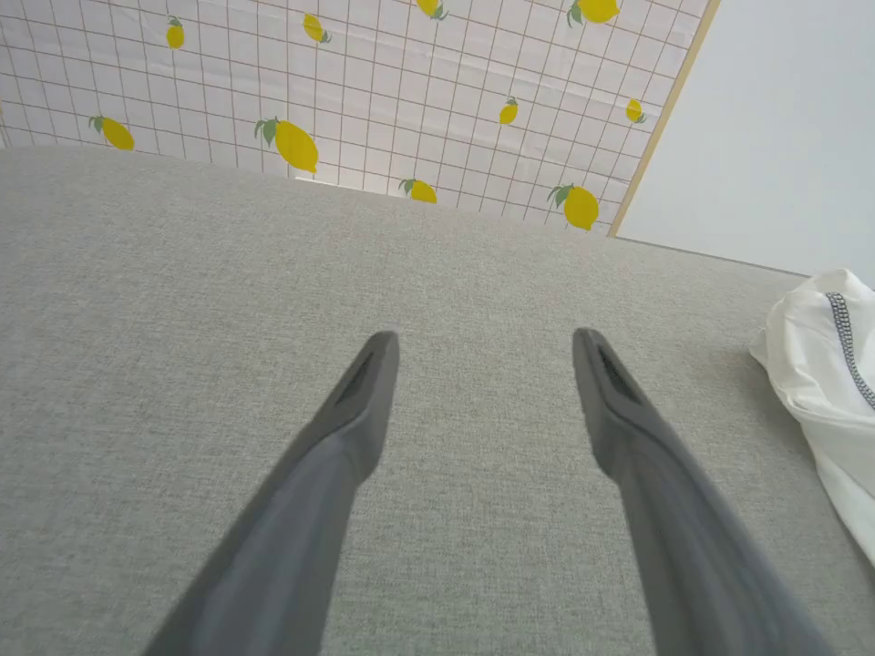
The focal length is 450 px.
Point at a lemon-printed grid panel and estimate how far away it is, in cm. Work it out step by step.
Position in the image: (344, 83)
Endpoints: (0, 115), (662, 115)
Span in the image = 662 − 0 = 662 px
Actual span ≈ 127.7 cm
Depth = focal length × actual span / span in the image = 450 × 127.7 / 662 = 86.8 cm
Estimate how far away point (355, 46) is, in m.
0.765
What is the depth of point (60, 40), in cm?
73.4
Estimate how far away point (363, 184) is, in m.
0.912
